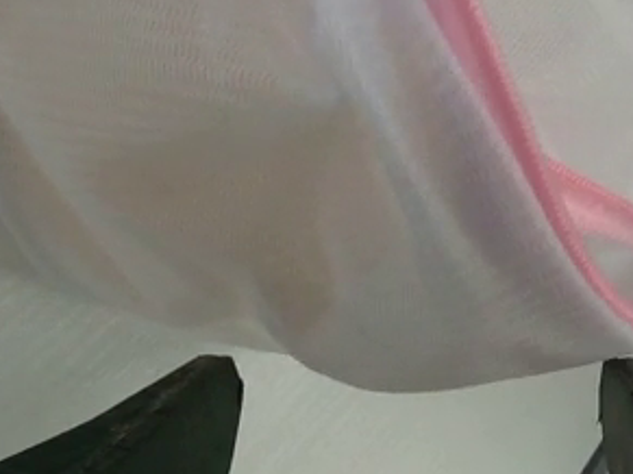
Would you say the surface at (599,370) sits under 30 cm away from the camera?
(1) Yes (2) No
2
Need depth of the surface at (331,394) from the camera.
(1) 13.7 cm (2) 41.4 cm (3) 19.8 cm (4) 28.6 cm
4
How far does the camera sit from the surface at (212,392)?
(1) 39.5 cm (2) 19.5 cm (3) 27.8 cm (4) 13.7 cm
4
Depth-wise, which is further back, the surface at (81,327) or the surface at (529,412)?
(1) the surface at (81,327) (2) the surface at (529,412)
2
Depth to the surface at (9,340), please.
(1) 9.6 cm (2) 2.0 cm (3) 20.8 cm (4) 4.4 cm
3
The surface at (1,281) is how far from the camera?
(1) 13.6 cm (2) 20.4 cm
2
